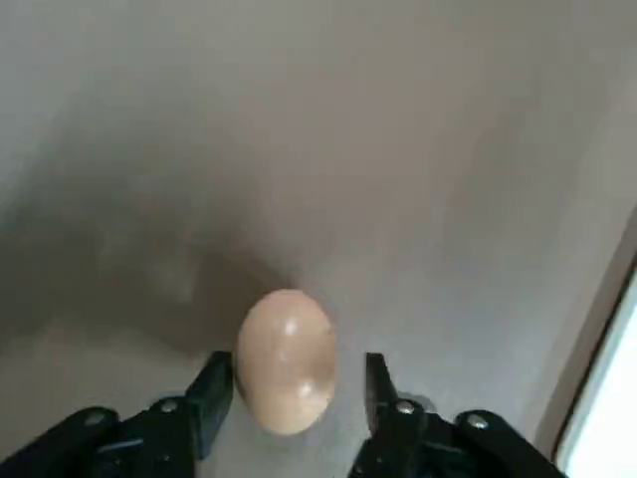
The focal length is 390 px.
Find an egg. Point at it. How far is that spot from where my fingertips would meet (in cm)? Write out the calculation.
Where the fingertips would meet: pixel (299, 369), depth: about 15.6 cm
Egg: pixel (286, 344), depth: about 13.5 cm
Forward = object depth - fingertip depth = 13.5 - 15.6 = -2.1 cm
Right of the fingertips: about -0.4 cm
Down from the fingertips: about -1.6 cm
Total distance = sqrt(forward^2 + right^2 + down^2) = sqrt((-2.1)^2 + (-0.4)^2 + (-1.6)^2) = 2.7 cm
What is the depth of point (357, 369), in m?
0.191
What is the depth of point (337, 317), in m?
0.184
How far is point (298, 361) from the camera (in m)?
0.135
